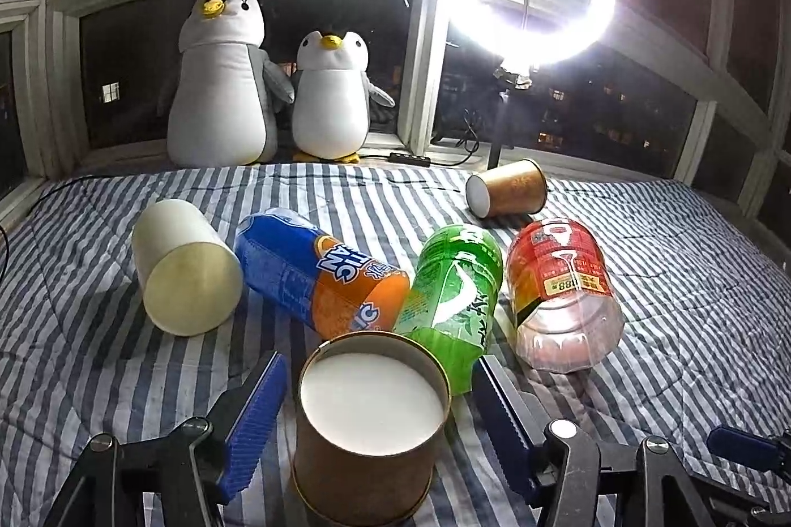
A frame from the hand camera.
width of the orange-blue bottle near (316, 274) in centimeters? Roughly 5.6 centimetres
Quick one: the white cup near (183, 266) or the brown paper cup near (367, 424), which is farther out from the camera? The white cup
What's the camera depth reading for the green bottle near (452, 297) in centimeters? Roughly 19.5 centimetres
